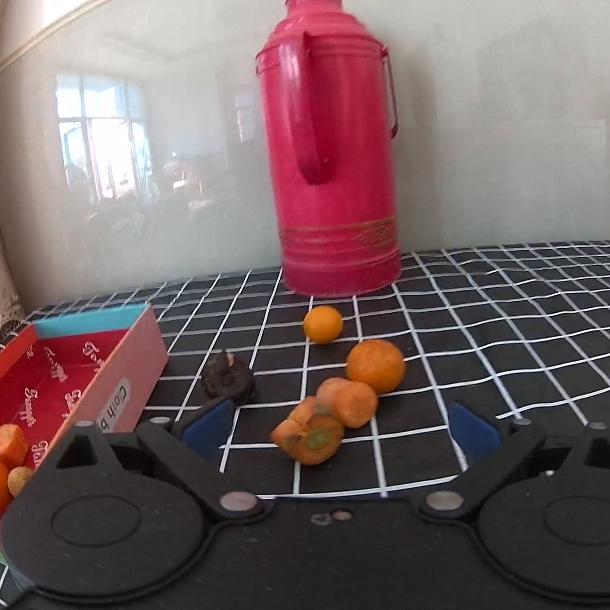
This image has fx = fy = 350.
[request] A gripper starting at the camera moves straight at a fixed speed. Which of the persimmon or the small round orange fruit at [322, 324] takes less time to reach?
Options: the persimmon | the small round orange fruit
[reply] the persimmon
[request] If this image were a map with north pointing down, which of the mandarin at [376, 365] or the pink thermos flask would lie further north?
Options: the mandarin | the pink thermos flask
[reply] the mandarin
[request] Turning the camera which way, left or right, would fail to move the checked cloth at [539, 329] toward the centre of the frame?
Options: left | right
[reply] left
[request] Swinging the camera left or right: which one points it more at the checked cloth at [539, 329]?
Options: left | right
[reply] right
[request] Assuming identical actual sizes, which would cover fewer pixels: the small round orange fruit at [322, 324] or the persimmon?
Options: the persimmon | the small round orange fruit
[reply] the small round orange fruit
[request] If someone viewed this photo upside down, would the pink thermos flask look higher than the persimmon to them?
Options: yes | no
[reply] no
